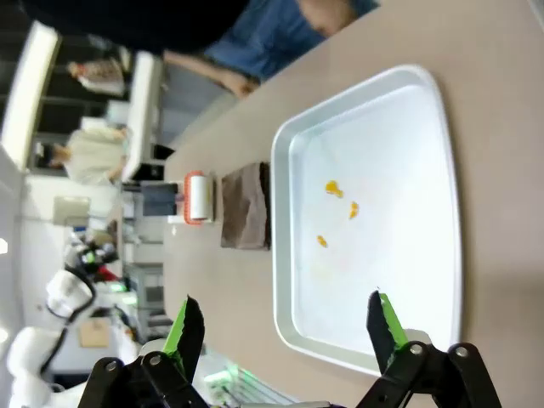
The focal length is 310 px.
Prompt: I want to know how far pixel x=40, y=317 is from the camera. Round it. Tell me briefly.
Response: Along the camera's viewing axis, pixel x=40, y=317 is 418 centimeters out.

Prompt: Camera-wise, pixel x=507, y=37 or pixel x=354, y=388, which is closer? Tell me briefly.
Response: In the comparison between pixel x=507, y=37 and pixel x=354, y=388, the closer to the camera is pixel x=507, y=37.

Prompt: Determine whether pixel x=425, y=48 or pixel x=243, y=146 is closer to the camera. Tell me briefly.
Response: Comparing pixel x=425, y=48 and pixel x=243, y=146, the smaller distance from the camera belongs to pixel x=425, y=48.

